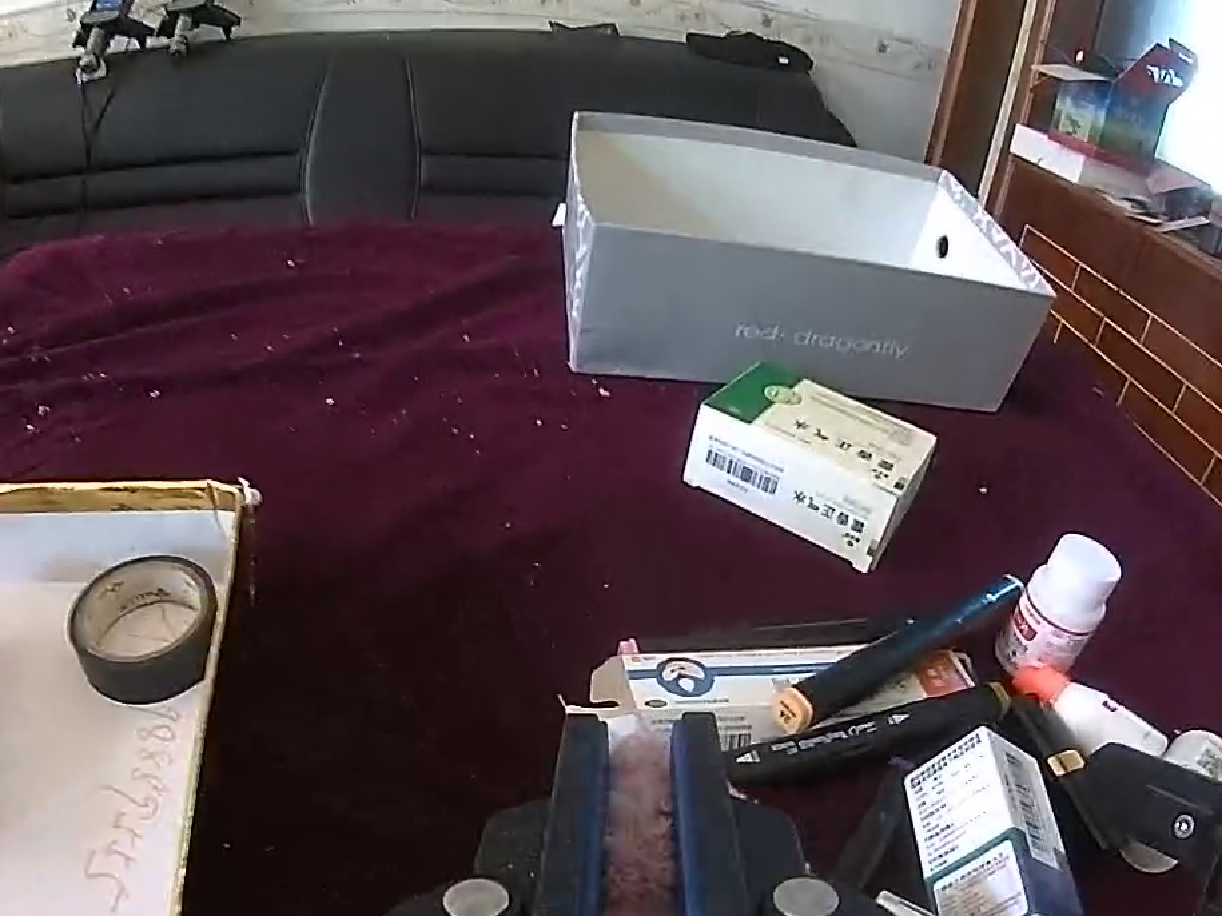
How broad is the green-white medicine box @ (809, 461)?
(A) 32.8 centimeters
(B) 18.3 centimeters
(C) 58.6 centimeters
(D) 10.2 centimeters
D
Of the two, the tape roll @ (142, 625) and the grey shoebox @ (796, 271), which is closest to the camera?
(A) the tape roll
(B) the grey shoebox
A
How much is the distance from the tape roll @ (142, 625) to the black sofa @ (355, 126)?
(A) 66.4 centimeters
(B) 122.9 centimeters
B
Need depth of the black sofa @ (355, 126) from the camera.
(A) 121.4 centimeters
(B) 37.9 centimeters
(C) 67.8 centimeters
A
